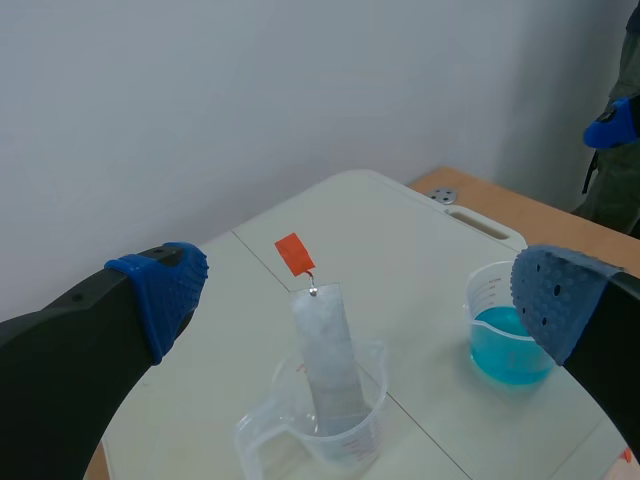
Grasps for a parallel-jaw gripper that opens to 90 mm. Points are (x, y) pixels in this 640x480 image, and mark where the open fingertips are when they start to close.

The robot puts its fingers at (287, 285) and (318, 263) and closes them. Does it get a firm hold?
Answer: Yes

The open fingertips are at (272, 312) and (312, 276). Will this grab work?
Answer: No

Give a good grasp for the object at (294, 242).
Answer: [[278, 283], [317, 257]]

